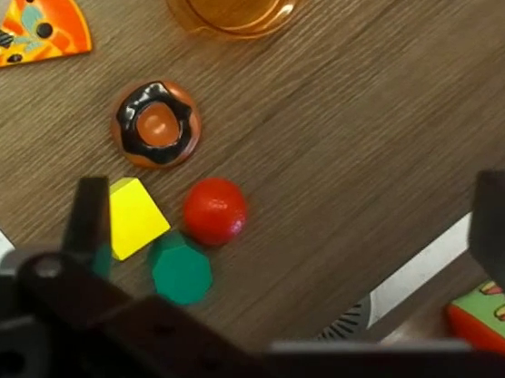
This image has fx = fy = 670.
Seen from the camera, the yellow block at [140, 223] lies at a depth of 43 cm.
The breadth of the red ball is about 4 cm.
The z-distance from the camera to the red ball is 43 cm.
